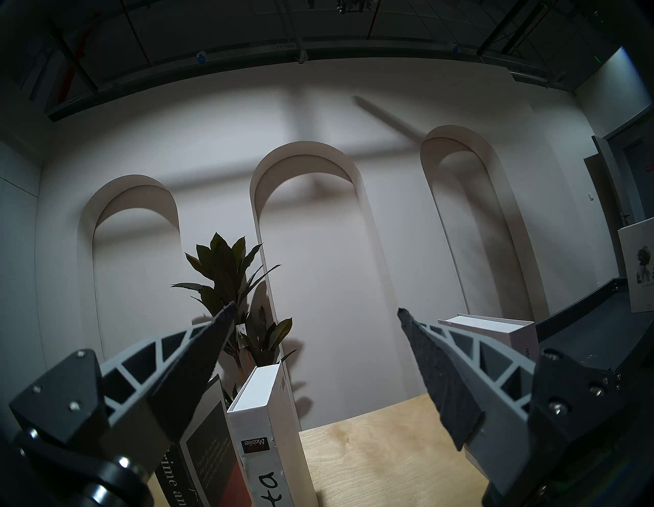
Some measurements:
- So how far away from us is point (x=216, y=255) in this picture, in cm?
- Approximately 122.4 centimetres
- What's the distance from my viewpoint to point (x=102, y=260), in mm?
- Approximately 1633 millimetres
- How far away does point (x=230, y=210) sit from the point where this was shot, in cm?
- Approximately 161.1 centimetres
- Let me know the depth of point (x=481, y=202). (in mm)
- Approximately 2033 millimetres
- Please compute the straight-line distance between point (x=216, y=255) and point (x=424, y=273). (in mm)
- Approximately 1311 millimetres
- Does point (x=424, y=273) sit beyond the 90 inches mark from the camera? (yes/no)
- No
